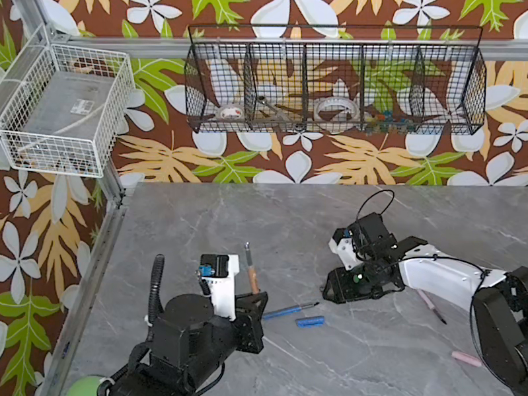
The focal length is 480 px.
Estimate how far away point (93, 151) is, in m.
0.786
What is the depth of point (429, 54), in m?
0.941
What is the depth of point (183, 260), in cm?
110.4
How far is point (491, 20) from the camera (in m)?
0.919
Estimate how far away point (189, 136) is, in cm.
114.9
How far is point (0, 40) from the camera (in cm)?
82.9
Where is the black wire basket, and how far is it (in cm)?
(250, 80), 98.5 cm
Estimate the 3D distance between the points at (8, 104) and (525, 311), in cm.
86.0
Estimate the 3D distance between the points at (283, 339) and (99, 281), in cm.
44.7
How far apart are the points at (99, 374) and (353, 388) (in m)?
0.485
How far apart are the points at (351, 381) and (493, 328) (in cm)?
39.7
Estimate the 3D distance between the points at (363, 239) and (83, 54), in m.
0.644
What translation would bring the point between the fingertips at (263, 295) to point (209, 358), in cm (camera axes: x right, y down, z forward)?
-5.1, 6.3, -14.8
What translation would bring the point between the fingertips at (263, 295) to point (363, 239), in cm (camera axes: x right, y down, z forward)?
16.6, -8.9, 10.5
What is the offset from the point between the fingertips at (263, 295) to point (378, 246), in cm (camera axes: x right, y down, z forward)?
19.1, -7.7, 8.4
